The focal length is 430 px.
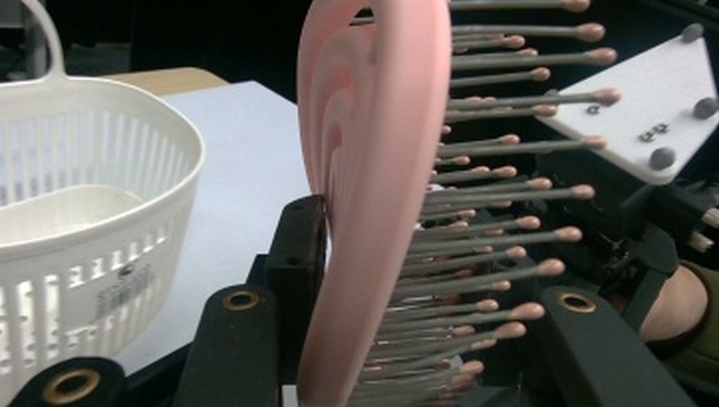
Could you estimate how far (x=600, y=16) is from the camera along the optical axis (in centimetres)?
107.2

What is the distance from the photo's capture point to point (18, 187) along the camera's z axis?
231 mm

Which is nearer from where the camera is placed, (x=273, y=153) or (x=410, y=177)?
(x=410, y=177)

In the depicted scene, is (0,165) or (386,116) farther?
(0,165)

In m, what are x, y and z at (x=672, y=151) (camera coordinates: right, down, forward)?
(0.112, -0.019, 0.158)

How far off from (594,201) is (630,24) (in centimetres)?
110.0

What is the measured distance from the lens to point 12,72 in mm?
1602

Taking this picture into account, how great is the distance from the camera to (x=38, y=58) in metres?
1.488

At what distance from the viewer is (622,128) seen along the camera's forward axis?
0.562 feet

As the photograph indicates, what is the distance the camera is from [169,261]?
21.7 cm

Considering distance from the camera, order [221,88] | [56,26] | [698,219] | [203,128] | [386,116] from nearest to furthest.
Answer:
[386,116], [698,219], [203,128], [221,88], [56,26]

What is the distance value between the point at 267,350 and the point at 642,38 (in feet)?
4.145

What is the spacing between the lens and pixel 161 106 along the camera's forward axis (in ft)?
0.785

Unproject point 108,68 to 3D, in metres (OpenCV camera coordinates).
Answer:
(-1.139, -0.612, 1.901)

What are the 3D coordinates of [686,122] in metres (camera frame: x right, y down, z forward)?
(0.124, -0.031, 0.168)

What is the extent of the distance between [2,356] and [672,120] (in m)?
0.274

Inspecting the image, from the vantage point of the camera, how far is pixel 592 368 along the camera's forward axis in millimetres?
58

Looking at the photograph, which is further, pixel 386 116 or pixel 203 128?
pixel 203 128

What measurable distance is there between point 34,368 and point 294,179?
27.9cm

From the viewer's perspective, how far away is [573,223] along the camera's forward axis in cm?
20.2

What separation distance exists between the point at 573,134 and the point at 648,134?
2.6 centimetres

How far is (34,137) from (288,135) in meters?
0.292

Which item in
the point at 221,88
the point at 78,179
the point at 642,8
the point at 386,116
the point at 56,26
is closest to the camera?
the point at 386,116
